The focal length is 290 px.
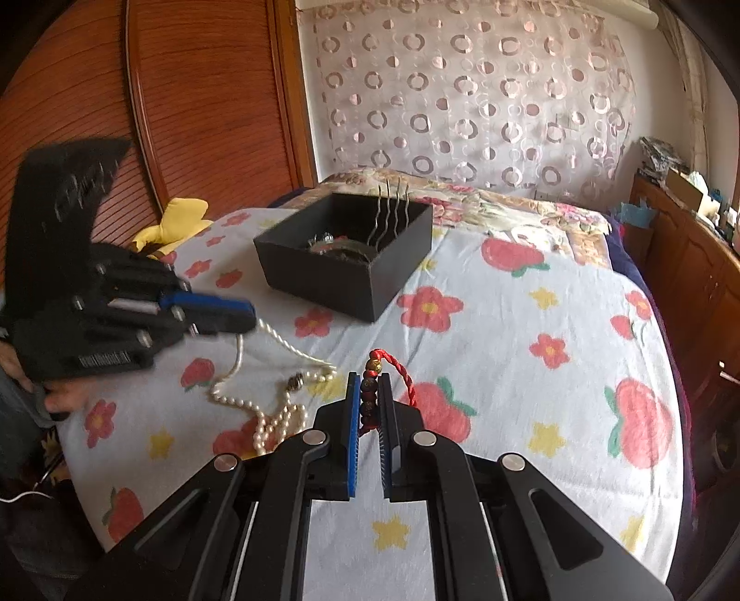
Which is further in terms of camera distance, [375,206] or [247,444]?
[375,206]

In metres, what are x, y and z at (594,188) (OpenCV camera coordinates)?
(1.552, -0.848, 1.356)

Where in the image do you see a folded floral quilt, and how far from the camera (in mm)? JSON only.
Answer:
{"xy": [486, 203], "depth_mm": 1065}

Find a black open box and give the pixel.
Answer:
(344, 257)

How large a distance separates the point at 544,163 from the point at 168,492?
2.173 m

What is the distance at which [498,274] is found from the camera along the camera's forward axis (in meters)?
0.264

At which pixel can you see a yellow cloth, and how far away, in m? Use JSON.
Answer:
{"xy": [181, 222], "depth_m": 0.604}

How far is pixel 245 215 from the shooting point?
18.12 inches

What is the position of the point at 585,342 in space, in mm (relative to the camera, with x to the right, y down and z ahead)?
(183, 26, 188)

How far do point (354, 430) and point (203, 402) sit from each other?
15.6cm

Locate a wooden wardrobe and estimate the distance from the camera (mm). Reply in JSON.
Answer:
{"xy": [208, 107], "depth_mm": 703}

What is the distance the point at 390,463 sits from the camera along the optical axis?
0.236ft

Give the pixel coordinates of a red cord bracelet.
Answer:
(374, 383)

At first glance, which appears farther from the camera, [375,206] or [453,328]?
[375,206]

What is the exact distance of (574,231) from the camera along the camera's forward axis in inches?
33.50

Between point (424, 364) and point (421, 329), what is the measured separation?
34 millimetres

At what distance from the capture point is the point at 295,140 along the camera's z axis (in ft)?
3.854

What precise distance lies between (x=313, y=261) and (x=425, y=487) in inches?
7.16

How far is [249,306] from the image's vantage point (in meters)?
0.163

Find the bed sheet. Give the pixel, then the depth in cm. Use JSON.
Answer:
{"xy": [531, 370], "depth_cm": 17.9}

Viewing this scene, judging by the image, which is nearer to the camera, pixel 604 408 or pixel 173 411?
pixel 604 408

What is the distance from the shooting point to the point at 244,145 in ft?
3.060

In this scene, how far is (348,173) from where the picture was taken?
1.292 metres
